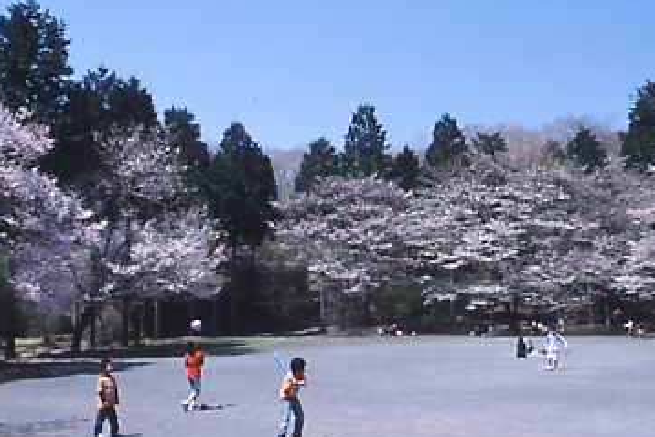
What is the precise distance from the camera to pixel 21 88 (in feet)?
130

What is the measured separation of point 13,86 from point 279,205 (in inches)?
928

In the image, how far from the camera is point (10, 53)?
39.5 meters

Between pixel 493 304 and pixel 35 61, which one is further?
pixel 493 304

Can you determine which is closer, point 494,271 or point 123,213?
point 123,213

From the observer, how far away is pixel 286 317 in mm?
63879

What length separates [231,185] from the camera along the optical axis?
2273 inches

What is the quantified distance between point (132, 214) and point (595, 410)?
32884mm

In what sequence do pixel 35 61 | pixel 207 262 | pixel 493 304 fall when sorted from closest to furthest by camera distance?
pixel 35 61 < pixel 207 262 < pixel 493 304

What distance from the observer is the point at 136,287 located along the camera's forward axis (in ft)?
148

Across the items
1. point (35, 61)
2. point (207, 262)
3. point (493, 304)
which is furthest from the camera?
point (493, 304)

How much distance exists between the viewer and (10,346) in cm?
3722

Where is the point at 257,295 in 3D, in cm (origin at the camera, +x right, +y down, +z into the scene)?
(-495, 539, 6357)

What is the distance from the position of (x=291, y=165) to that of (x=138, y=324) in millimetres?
19025

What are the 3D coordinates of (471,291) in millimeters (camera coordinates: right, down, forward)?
(9162, 4660, 57512)

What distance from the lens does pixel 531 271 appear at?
56097mm

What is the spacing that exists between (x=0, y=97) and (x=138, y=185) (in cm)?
859

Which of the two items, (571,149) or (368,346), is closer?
(368,346)

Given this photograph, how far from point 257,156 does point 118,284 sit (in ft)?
61.0

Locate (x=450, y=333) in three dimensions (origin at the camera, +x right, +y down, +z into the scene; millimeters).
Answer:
(7909, 7371, 57820)

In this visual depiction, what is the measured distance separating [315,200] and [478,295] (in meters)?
12.3

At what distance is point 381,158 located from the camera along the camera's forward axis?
6156 centimetres

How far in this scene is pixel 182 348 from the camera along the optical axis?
4719 cm
